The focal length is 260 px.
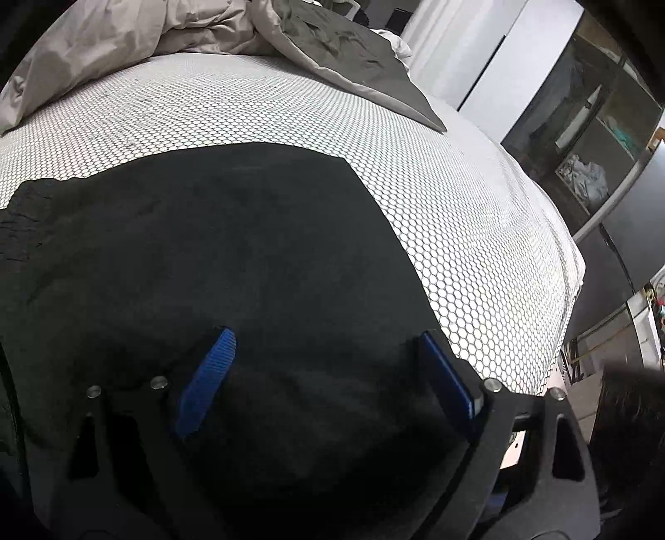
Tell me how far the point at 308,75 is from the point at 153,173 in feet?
1.576

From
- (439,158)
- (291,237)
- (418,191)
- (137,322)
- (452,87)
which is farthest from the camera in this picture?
(452,87)

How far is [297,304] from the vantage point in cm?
14.2

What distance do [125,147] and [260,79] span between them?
1.027 feet

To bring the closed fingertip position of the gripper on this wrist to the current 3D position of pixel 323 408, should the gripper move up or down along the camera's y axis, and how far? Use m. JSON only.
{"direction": "down", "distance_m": 0.040}

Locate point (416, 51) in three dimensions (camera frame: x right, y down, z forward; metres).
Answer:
(0.681, -1.579, 1.340)

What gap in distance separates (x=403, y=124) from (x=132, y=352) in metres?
0.541

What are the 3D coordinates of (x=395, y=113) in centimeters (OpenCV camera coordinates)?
(15.5, -32.7, 48.1)

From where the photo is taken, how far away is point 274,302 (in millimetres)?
140

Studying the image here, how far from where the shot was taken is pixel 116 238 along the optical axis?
5.03 inches

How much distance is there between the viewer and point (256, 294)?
140 millimetres

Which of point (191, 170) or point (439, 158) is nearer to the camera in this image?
point (191, 170)

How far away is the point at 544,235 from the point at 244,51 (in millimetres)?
852

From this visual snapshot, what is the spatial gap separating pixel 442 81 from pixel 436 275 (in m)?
2.296

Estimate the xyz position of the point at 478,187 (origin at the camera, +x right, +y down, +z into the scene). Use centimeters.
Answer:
(27.2, -13.3, 38.3)

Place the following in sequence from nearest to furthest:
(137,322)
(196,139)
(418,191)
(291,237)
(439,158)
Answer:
(137,322) < (291,237) < (196,139) < (418,191) < (439,158)

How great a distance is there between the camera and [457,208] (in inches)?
11.91

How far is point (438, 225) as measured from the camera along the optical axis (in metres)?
0.256

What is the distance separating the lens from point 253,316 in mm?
133

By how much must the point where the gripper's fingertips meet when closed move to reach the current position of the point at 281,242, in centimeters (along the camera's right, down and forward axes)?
(-2.8, -4.7, 3.2)

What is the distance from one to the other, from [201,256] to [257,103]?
0.282 meters

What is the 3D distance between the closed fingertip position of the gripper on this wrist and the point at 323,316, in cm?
1.0

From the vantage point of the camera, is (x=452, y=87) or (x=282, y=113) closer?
(x=282, y=113)

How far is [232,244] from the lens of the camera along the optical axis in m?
0.153

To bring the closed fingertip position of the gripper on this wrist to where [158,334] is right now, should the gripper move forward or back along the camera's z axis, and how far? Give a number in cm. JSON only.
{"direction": "back", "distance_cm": 2.1}

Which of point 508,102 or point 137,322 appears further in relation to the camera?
point 508,102

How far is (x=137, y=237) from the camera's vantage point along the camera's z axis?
0.134 metres
